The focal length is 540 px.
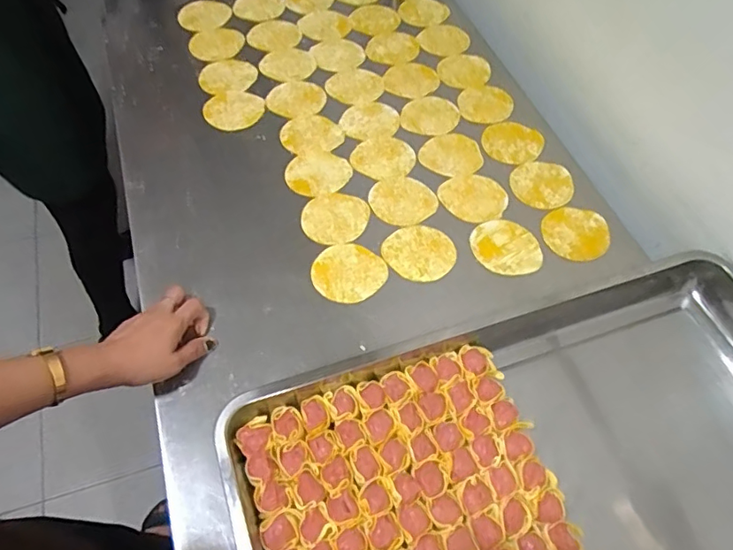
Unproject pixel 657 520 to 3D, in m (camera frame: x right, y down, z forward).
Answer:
(0.284, 0.240, 0.534)

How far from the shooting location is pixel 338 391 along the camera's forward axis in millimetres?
534

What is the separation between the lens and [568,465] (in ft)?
1.761

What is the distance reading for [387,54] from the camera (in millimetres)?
860

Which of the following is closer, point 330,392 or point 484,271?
point 330,392

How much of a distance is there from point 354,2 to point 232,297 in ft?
1.980

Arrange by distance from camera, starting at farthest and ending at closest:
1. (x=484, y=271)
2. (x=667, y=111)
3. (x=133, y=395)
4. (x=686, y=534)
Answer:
(x=133, y=395) → (x=667, y=111) → (x=484, y=271) → (x=686, y=534)

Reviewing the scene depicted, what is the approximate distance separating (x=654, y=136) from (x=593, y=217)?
0.162m

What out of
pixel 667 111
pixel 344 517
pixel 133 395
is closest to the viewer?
pixel 344 517

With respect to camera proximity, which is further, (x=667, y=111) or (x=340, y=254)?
(x=667, y=111)

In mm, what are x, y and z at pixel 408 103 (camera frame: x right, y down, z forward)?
(62, -256, 800)

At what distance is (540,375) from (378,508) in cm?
23.5

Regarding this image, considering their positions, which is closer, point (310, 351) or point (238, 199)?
point (310, 351)

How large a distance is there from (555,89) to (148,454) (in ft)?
3.833

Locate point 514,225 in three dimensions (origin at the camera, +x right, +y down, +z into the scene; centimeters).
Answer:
(18.7, -6.3, 69.0)

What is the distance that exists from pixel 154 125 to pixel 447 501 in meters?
0.624

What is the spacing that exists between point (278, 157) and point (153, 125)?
0.623 ft

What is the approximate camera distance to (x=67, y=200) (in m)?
1.347

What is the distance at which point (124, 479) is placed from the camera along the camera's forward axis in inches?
49.02

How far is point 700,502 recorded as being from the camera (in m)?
0.549

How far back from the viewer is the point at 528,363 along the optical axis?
59.5 centimetres

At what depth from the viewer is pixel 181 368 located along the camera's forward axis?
539mm

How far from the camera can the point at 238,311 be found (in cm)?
61.0
